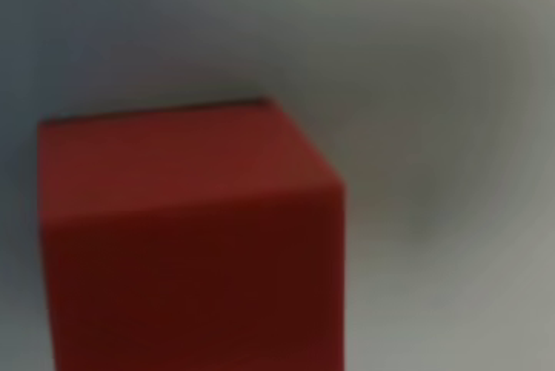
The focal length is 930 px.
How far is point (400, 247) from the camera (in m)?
0.15
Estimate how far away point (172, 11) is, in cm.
13.5
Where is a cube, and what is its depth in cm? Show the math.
Location: (188, 287)
Endpoints: (48, 301), (344, 268)
Size in the image = √((344 - 48)² + (301 - 268)²) = 298 px
True size ≈ 3.8 cm
Distance = focal length · true size / size in the image = 930 · 3.8 / 298 = 11.9 cm
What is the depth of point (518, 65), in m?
0.14
